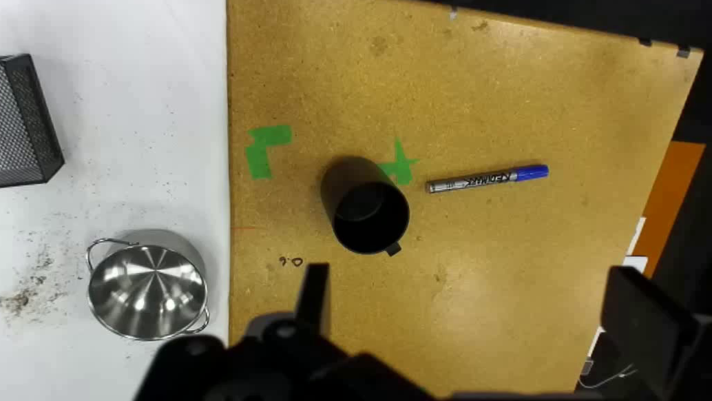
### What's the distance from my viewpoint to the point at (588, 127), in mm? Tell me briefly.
The depth of the point at (588, 127) is 669 mm.

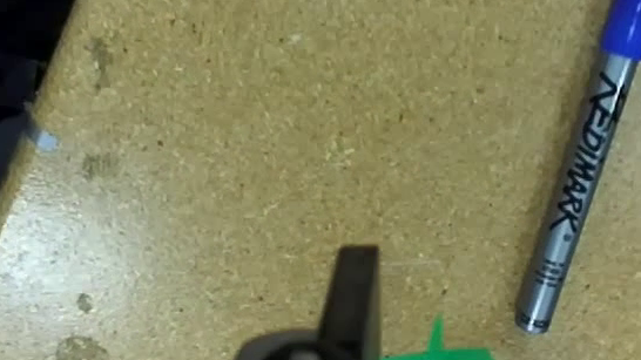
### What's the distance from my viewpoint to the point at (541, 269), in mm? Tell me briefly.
The depth of the point at (541, 269) is 348 mm.

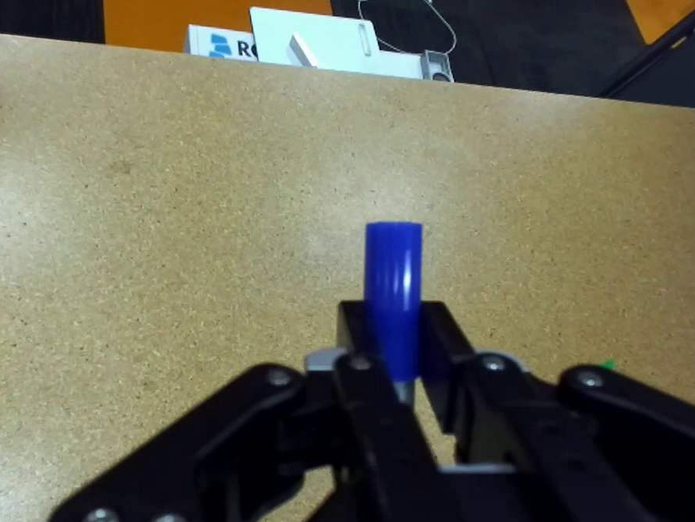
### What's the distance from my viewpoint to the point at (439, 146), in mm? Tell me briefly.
The depth of the point at (439, 146) is 520 mm.

